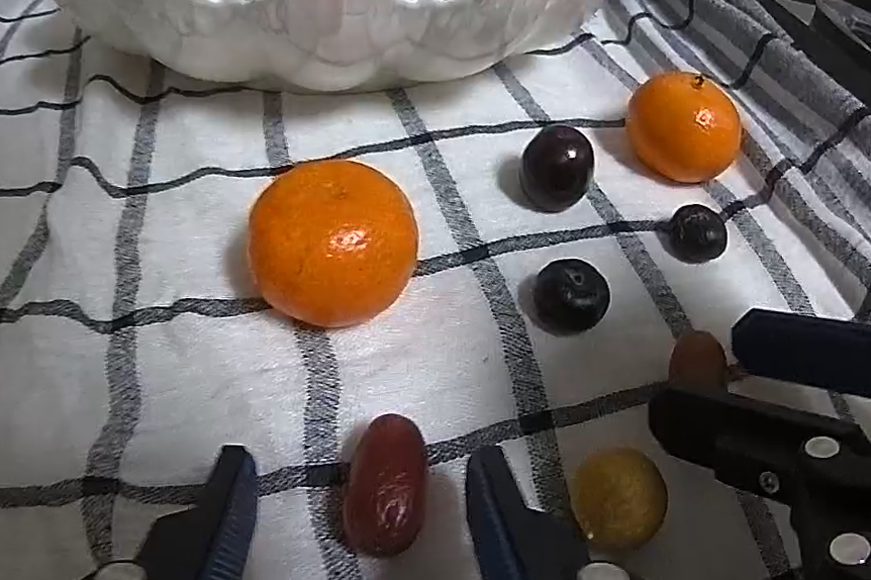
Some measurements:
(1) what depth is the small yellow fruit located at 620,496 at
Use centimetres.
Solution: Maybe 11.7 cm.
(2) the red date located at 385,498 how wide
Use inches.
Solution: It's about 0.7 in across.
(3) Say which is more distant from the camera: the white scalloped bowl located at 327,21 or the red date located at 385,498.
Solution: Looks like the white scalloped bowl.
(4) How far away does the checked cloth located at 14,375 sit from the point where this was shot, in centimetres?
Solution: Close to 15.2 cm.
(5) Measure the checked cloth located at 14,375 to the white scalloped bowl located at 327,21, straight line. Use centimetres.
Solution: roughly 13.7 cm
